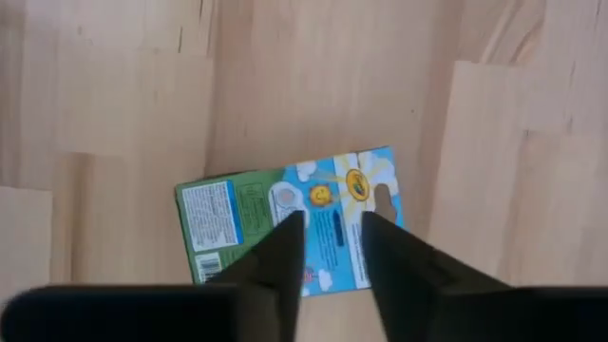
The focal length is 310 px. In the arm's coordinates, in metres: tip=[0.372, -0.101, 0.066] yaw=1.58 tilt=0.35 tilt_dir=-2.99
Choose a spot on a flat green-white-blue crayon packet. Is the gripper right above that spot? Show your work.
Flat green-white-blue crayon packet: at (249, 220)
Going straight down, the gripper lands at: (331, 211)
Gap right in the image ≈ -0.041 m
Gap up in the image ≈ -0.006 m
Image right, in the arm's axes = (cos(yaw), sin(yaw)) = (cos(1.58), sin(1.58)) = (-0.009, 1.000)
Image up, in the arm's axes = (-sin(yaw), cos(yaw)) = (-1.000, -0.009)
Move = gap right × image right + gap up × image up = -0.041 × (-0.009, 1.000) + (-0.006) × (-1.000, -0.009) = (0.006, -0.041) m
Goal = tip + move = (0.372, -0.101) + (0.006, -0.041) = (0.378, -0.142) m
Distance to move = √(0.006² + (-0.041)²) = 0.041 m
Lined up (within 0.02 m)? 0.041 ≥ 0.02, so no
